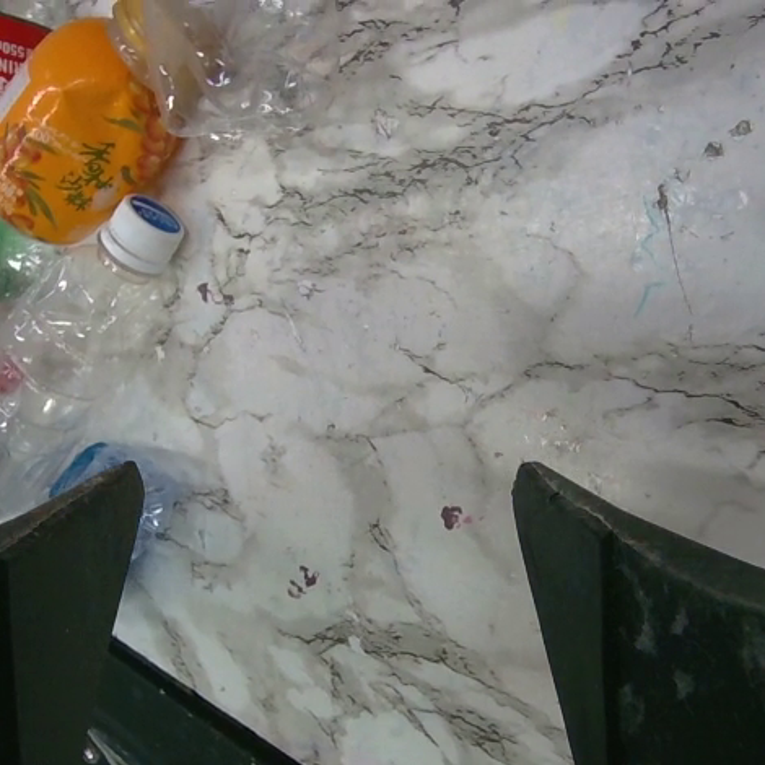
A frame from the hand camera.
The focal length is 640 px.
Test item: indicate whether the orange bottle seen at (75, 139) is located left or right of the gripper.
Measured against the claw, the orange bottle seen at (75, 139) lies left.

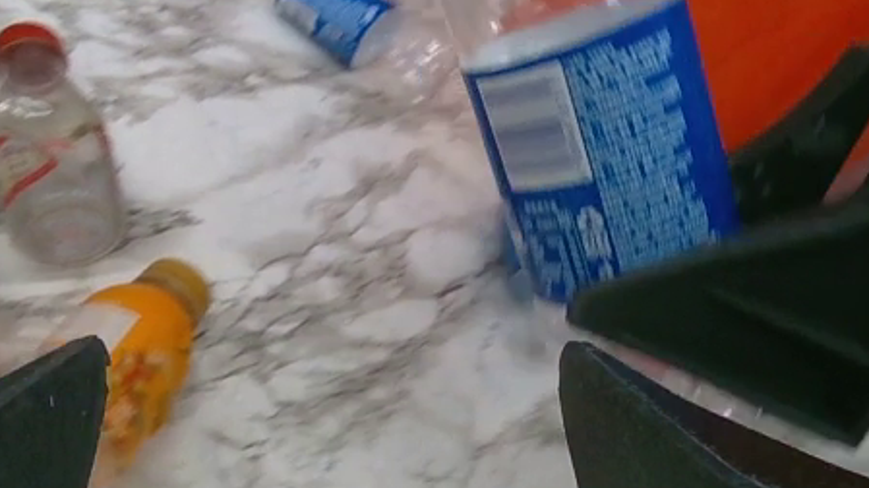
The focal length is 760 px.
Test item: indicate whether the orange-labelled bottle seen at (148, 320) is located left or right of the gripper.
Measured against the claw, the orange-labelled bottle seen at (148, 320) lies left.

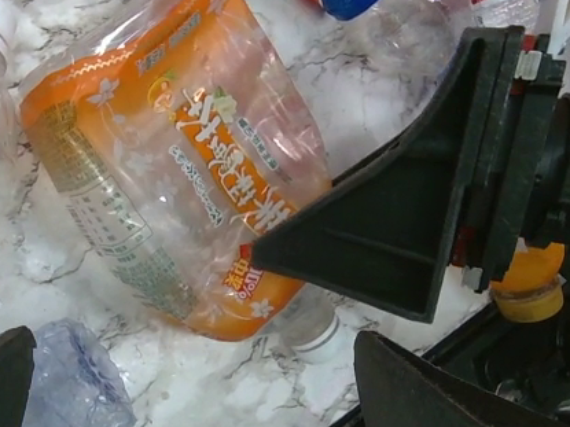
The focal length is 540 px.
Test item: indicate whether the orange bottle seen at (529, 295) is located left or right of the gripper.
Measured against the claw, the orange bottle seen at (529, 295) lies right.

